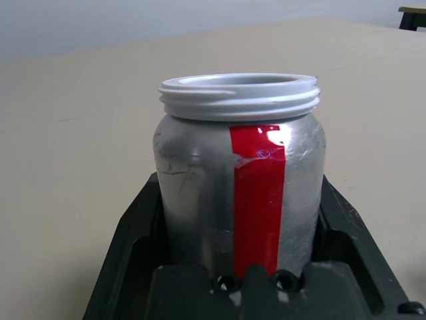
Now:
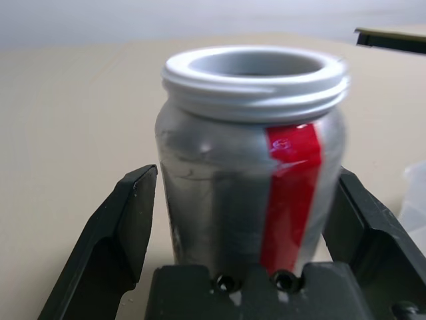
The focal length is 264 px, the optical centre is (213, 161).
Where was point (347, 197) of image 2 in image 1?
on the gripper
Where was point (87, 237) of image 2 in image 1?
on the gripper
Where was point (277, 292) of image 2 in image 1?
on the gripper
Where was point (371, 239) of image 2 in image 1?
on the gripper
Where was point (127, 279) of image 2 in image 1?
on the gripper
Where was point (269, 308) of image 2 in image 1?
on the gripper
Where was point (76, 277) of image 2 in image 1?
on the gripper
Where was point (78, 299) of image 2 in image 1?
on the gripper
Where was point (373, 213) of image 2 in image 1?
on the gripper
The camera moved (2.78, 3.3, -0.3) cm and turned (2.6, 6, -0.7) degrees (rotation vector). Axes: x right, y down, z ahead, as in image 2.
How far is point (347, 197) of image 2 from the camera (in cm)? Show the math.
In image 1: it moves with the camera, so can't triangulate
Depth by eye ≈ 8.9 cm
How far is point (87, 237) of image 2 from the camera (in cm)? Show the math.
In image 1: it moves with the camera, so can't triangulate
Depth by eye ≈ 7.7 cm
